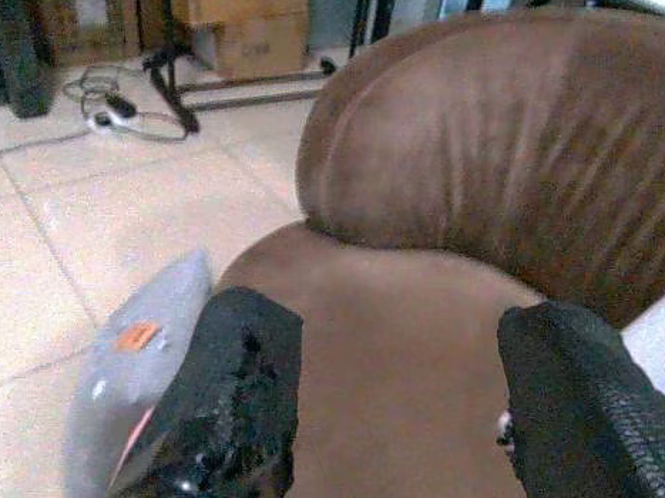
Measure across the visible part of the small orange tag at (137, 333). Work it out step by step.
Physical size ~ 4.7 cm
Edges: (121, 351), (150, 321)
Size in the image = sqrt((150 - 121)**2 + (351 - 321)**2) = 42 px
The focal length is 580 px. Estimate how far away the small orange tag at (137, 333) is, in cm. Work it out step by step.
Depth = focal length * physical size / size in the image = 580 * 4.7 / 42 = 64.9 cm
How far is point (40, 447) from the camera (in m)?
0.936
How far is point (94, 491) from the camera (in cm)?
77.4
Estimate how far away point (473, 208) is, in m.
0.822
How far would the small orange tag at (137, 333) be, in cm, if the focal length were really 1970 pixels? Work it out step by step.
Depth = focal length * physical size / size in the image = 1970 * 4.7 / 42 = 220.5 cm
